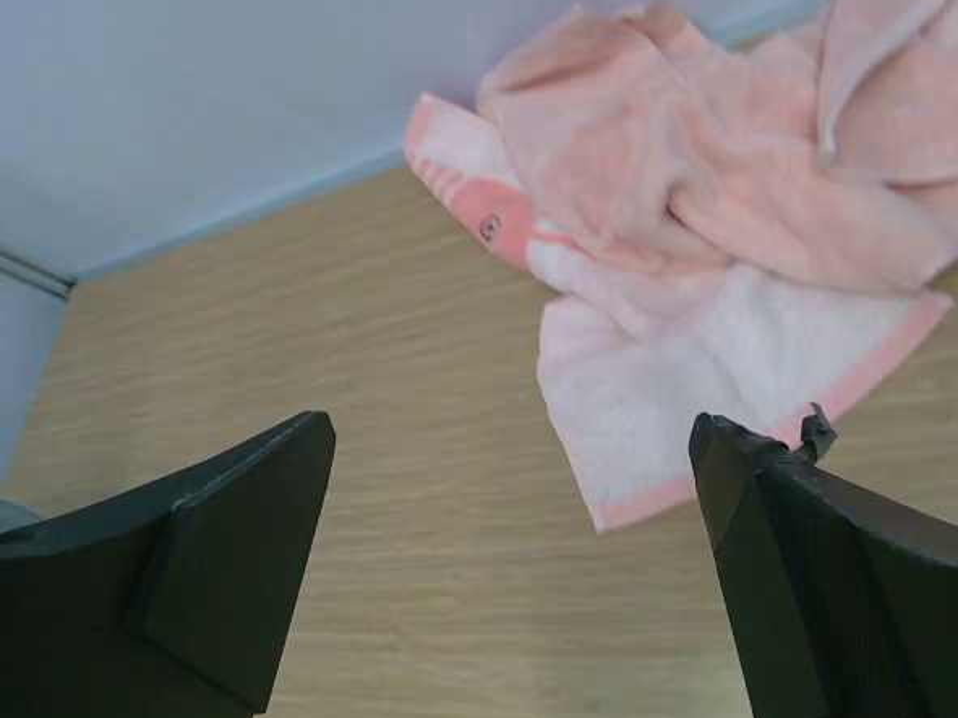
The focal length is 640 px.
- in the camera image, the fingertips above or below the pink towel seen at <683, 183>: Below.
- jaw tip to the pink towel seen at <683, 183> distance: 266 millimeters.
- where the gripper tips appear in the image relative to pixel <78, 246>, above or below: Below.
